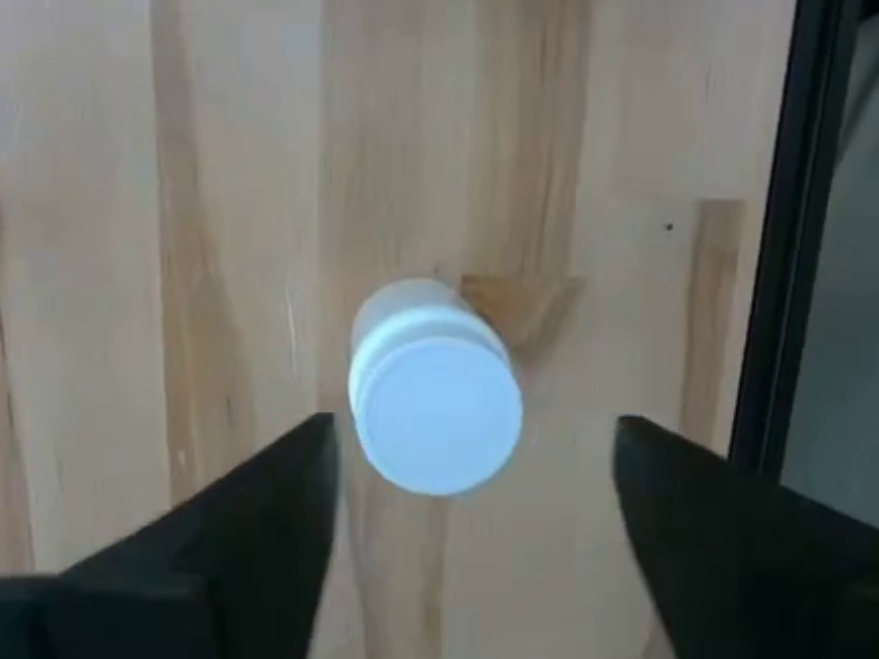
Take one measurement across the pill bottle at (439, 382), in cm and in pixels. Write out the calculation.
True span ~ 3.4 cm
Edges: (353, 414), (508, 358)
Span in pixels = sqrt((508 - 353)**2 + (414 - 358)**2) = 165 px
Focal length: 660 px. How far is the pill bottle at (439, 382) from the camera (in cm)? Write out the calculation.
Depth = focal length * true span / span in pixels = 660 * 3.4 / 165 = 13.6 cm
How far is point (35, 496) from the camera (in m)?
0.196
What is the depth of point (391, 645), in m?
0.222
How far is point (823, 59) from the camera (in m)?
0.201
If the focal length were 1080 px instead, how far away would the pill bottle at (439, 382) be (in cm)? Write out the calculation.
Depth = focal length * true span / span in pixels = 1080 * 3.4 / 165 = 22.3 cm
